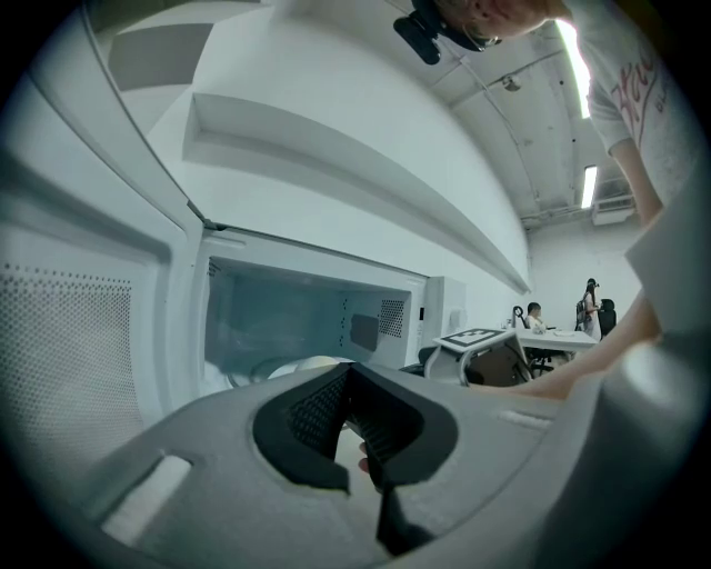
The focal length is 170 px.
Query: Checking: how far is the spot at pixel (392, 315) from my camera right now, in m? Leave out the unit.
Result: 0.30
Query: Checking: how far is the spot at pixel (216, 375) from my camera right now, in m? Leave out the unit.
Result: 0.20
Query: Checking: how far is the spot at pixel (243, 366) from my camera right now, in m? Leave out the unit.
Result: 0.28
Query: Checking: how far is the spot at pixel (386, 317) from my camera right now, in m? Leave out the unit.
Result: 0.32
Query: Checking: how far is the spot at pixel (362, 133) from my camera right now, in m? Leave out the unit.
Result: 0.48
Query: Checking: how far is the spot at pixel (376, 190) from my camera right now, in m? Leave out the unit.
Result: 0.69
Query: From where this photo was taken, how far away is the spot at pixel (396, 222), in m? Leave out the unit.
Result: 0.74
